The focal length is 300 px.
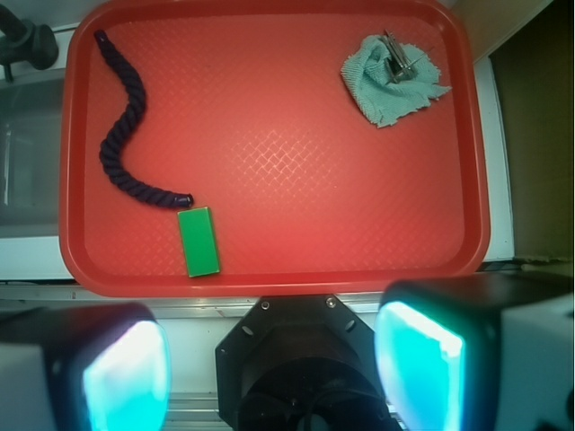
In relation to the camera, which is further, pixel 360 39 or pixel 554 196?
pixel 360 39

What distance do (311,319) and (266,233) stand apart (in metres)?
0.088

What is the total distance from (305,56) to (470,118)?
0.174 meters

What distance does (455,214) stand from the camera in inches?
11.45

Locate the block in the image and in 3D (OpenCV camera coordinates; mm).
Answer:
[199, 241], at (-67, 20, 270)

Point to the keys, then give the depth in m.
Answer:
(396,60), 0.281 m

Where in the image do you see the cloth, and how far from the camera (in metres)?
(390, 85), 0.281 metres

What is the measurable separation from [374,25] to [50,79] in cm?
34.5

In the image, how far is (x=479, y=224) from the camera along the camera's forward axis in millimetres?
280

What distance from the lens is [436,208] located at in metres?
0.290

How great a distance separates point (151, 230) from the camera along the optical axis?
28.1 centimetres

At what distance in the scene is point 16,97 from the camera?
0.941 feet

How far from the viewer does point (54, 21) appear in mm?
291

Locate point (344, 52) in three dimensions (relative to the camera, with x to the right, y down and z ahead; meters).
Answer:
(0.073, -0.172, 0.296)

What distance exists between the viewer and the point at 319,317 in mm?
260

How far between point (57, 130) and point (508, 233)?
0.480 meters

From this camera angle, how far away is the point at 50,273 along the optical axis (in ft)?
0.921

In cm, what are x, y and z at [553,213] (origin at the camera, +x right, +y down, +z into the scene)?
(25.9, -0.6, 24.9)
